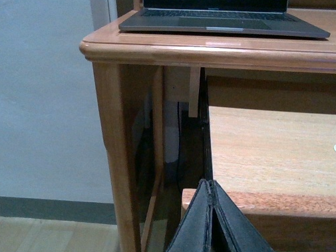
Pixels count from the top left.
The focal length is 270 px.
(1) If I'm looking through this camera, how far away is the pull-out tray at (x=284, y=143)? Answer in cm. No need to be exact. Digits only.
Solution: 29
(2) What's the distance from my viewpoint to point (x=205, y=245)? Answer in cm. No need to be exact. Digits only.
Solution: 7
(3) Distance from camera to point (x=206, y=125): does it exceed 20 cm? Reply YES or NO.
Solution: YES
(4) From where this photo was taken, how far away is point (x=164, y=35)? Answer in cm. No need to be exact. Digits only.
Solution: 36
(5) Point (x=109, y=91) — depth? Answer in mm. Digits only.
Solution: 369
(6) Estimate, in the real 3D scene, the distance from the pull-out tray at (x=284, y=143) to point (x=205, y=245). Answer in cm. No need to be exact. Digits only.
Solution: 25
